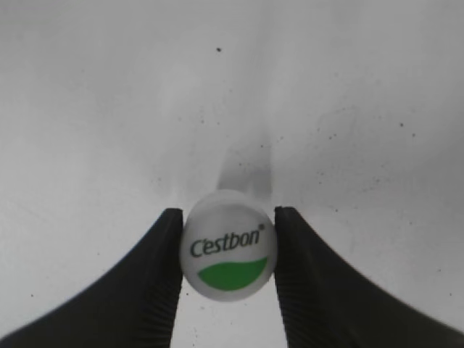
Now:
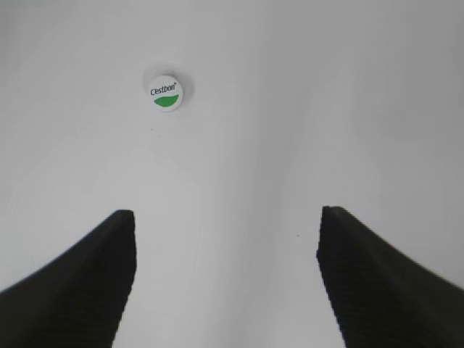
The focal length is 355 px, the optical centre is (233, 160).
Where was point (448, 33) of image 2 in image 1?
out of view
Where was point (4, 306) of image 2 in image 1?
on the gripper
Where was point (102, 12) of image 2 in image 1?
[86, 31]
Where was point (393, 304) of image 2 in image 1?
on the gripper
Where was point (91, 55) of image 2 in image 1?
[59, 137]
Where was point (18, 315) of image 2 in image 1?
on the gripper
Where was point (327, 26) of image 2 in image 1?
out of view
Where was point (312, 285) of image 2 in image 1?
out of view
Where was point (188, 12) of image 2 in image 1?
[316, 41]
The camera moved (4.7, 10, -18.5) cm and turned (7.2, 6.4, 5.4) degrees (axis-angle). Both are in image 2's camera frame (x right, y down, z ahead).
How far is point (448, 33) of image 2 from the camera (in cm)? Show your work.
Match in image 1: out of view, so can't triangulate
Estimated depth ≈ 32.3 cm
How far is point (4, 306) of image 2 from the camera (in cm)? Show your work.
Match in image 1: it moves with the camera, so can't triangulate
Estimated depth ≈ 6.8 cm
